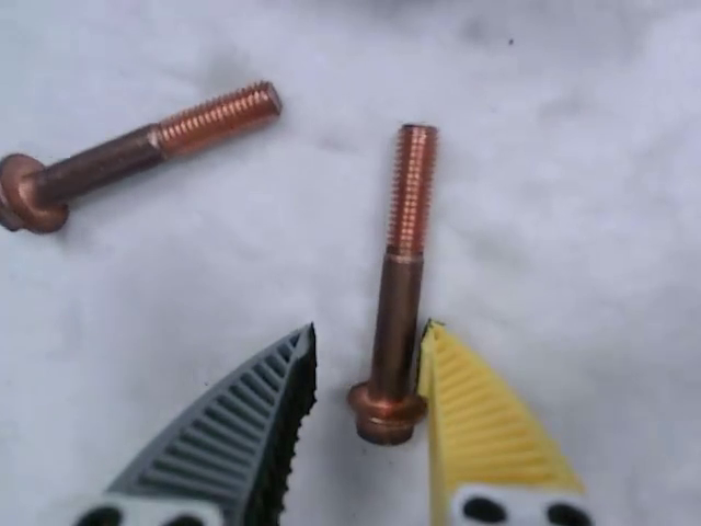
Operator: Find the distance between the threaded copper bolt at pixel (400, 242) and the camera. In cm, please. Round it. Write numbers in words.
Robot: Eleven centimetres
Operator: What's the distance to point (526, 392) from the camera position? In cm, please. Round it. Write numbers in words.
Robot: Thirteen centimetres
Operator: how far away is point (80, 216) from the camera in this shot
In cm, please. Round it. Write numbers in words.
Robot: Thirteen centimetres
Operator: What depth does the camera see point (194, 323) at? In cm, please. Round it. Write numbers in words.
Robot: Thirteen centimetres
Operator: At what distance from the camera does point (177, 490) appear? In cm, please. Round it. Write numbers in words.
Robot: Eight centimetres
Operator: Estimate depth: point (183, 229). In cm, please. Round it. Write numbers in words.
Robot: Thirteen centimetres
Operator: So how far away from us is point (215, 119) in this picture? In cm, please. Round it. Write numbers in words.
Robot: Eleven centimetres
